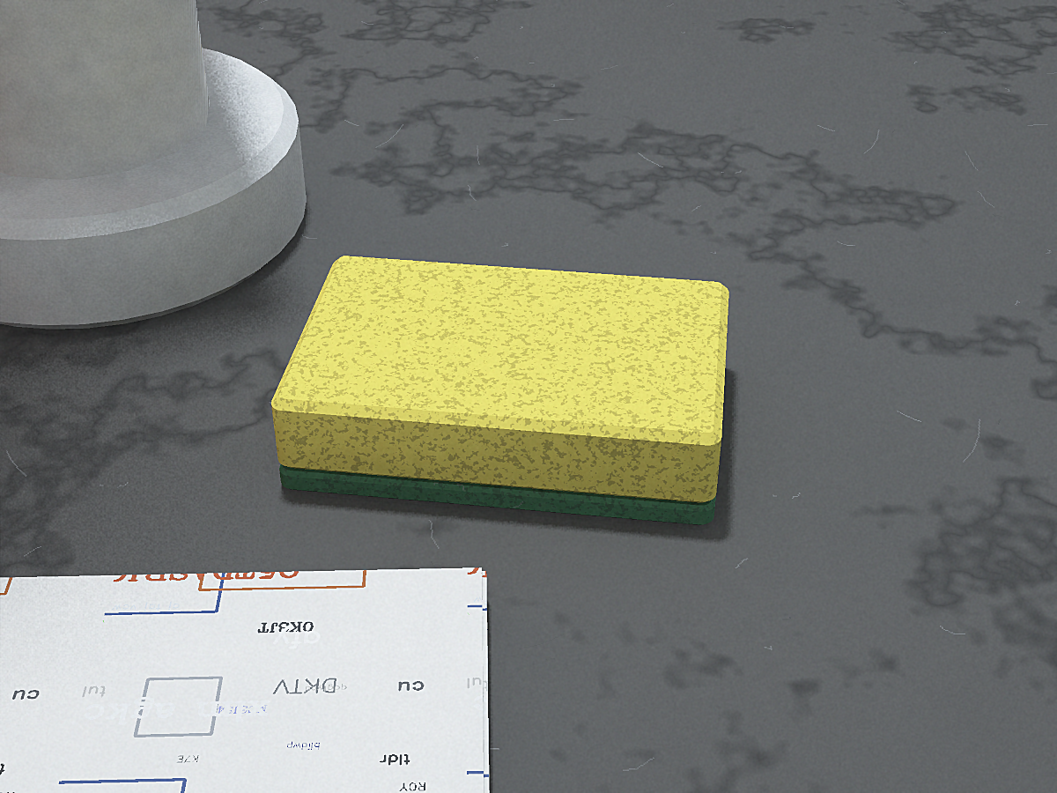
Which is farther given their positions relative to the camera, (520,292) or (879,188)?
(879,188)

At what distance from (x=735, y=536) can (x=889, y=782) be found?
0.075 meters

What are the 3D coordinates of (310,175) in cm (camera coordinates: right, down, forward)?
(-7.1, -7.2, 49.7)

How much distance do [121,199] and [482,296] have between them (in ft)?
0.342

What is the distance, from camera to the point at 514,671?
0.323 meters

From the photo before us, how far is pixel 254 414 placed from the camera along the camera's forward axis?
39.5 centimetres

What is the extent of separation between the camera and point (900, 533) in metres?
0.358

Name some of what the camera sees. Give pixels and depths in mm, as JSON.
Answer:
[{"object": "sponge", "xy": [508, 389], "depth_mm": 358}]

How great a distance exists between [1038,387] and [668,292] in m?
0.102

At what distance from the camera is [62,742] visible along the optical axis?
0.295 meters

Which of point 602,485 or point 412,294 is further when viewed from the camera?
point 412,294

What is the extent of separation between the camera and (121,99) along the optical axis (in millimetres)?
415

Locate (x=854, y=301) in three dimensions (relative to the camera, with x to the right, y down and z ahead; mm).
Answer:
(93, -27, 437)

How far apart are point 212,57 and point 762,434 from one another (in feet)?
0.726

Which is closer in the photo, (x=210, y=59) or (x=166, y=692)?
(x=166, y=692)

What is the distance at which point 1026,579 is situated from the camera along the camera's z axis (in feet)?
1.133

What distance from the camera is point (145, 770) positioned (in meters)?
0.289

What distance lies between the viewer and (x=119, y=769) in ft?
0.950
